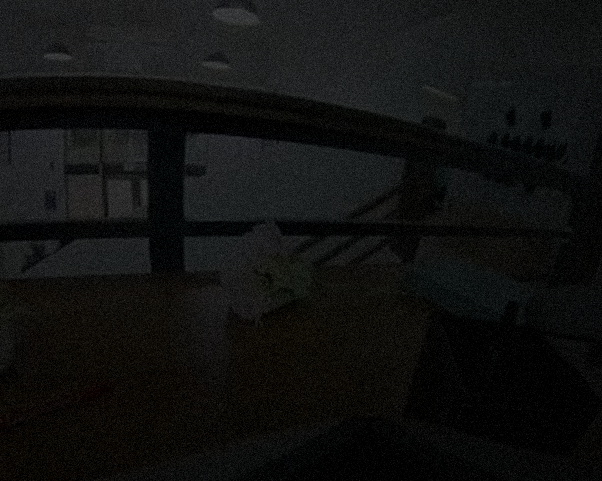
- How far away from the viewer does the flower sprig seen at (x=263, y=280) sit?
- approximately 37.4 centimeters
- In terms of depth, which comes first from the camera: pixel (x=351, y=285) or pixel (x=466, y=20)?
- pixel (x=351, y=285)
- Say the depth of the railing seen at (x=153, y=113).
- approximately 47.2 centimeters
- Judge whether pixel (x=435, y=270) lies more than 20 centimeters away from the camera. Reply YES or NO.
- YES
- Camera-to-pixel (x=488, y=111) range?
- approximately 353.9 centimeters
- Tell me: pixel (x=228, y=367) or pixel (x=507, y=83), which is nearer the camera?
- pixel (x=228, y=367)
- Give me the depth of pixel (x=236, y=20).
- approximately 335.4 centimeters
